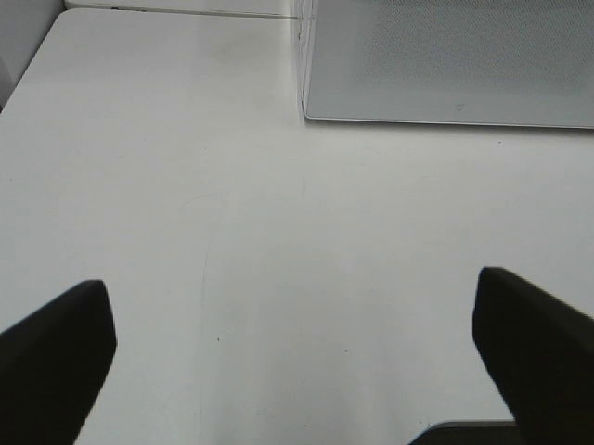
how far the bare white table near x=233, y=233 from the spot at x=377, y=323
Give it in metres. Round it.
0.16 meters
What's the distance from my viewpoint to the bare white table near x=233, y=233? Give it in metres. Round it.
0.44 meters
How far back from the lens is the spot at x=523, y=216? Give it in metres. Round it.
0.47 meters
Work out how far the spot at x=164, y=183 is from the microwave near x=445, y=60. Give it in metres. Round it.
0.32 meters
